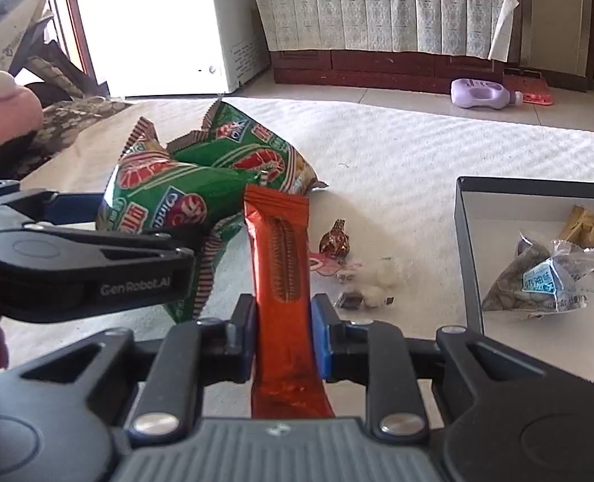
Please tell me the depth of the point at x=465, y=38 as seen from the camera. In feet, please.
5.2ft
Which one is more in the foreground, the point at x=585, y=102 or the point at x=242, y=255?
The point at x=242, y=255
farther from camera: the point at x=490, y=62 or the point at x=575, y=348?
The point at x=490, y=62
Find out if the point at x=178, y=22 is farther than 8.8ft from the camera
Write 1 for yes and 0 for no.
0
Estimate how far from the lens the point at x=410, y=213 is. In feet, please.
1.2ft
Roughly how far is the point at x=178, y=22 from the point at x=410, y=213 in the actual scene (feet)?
6.2ft
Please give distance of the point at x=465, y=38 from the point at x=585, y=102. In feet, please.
2.5ft
